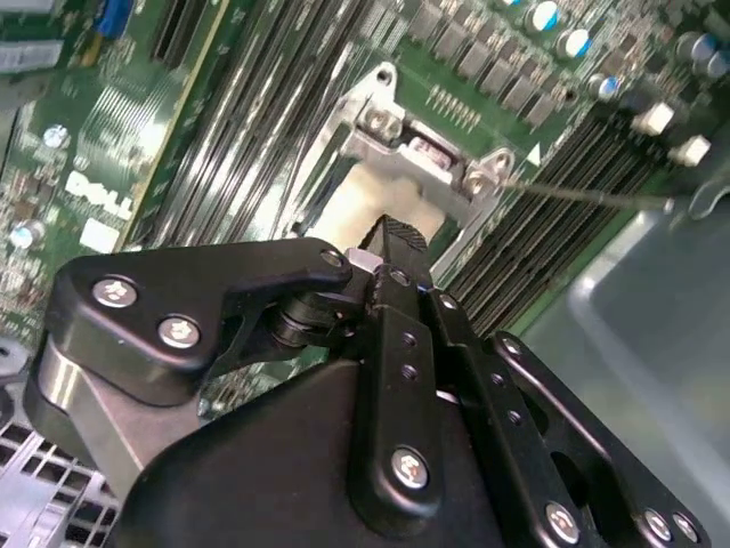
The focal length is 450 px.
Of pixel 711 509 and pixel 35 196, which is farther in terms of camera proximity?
pixel 35 196

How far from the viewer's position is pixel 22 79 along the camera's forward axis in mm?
128

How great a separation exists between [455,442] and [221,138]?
138 millimetres

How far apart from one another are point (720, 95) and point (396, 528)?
0.649 feet

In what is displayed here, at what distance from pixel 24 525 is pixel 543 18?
1.032 ft

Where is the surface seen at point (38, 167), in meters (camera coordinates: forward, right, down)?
(0.176, -0.128, -0.041)

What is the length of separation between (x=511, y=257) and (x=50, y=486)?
263mm

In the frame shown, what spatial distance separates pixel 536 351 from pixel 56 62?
210 millimetres

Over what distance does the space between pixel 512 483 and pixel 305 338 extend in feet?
0.192

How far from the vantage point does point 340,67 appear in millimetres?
161

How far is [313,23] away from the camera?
0.503 feet

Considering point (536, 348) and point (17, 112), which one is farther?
point (536, 348)

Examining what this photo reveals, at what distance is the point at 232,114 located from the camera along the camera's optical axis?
0.166m

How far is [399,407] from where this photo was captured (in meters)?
0.076

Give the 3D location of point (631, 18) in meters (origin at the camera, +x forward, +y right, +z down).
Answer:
(0.156, 0.094, -0.088)

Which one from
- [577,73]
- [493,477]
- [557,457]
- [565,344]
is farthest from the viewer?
[565,344]

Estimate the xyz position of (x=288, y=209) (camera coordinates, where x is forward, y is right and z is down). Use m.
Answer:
(0.183, -0.030, -0.025)

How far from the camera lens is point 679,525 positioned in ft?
0.282

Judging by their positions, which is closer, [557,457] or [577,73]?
[557,457]

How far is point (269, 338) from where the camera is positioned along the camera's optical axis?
0.364 feet

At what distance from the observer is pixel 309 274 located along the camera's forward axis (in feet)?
0.348

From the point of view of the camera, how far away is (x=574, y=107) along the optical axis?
17.0 centimetres

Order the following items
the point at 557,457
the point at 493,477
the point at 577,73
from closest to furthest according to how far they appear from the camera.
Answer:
1. the point at 493,477
2. the point at 557,457
3. the point at 577,73
